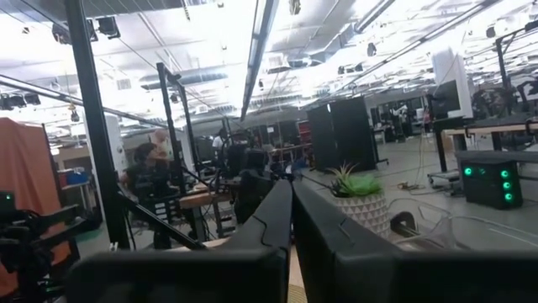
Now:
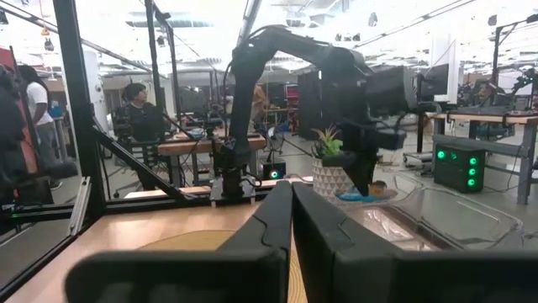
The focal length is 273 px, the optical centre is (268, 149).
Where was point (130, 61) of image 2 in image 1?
[147, 120]
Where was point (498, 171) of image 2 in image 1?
[535, 181]
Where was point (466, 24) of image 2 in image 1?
[464, 40]
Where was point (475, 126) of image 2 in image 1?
[498, 137]
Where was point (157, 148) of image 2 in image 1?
[179, 202]
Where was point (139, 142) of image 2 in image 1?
[161, 198]
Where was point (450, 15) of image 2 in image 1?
[446, 34]
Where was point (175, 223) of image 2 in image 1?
hidden
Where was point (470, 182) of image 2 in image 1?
[507, 196]
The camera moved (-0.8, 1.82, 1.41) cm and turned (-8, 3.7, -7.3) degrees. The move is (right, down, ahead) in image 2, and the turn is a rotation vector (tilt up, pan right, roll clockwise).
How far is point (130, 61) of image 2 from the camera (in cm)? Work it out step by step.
Same point in image 1: (147, 120)
Lens distortion: small
With the camera's turn undone = (147, 120) rotated by (8, -3.7, 7.3) degrees = (129, 62)
Shift in x = 129 − 130 = -1 px, too small to triangulate
Estimated depth ≈ 456.5 cm
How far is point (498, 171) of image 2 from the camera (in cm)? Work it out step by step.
Same point in image 1: (535, 181)
Lens distortion: small
With the camera's turn undone = (535, 181) rotated by (8, -3.7, 7.3) degrees = (496, 172)
Shift in x = 496 − 498 = -2 px, too small to triangulate
Estimated depth ≈ 317.5 cm
